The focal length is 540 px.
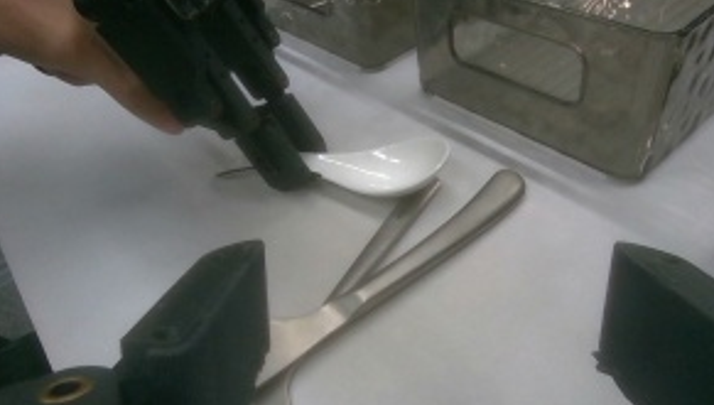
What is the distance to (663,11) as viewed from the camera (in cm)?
37.2

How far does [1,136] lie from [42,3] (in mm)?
191

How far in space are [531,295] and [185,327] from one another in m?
0.17

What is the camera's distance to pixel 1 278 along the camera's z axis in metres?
1.21

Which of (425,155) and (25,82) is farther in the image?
(25,82)

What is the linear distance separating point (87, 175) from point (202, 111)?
139mm

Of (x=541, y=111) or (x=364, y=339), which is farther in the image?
(x=541, y=111)

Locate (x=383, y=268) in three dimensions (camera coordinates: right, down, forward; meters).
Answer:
(0.012, 0.029, 0.230)

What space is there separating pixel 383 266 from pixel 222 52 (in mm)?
132

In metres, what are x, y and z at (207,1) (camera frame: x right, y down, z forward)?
(-0.066, -0.090, 0.248)

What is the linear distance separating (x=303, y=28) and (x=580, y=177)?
0.24 metres

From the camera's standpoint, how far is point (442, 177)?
10.98 inches

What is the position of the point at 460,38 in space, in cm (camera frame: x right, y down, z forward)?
(5.6, -8.8, 29.0)

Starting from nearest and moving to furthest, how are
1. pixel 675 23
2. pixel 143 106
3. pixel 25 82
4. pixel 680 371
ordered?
pixel 680 371 → pixel 143 106 → pixel 675 23 → pixel 25 82

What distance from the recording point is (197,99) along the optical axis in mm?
230

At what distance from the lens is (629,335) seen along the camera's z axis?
90mm

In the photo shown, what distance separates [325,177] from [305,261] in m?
0.05

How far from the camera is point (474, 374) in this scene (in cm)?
19.2

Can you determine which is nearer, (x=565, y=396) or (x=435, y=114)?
(x=565, y=396)

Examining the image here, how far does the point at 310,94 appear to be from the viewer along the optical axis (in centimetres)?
36.2

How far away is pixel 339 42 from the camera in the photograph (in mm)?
378

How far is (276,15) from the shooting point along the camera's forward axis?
0.43m

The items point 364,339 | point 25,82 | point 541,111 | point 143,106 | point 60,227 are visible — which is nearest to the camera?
point 364,339
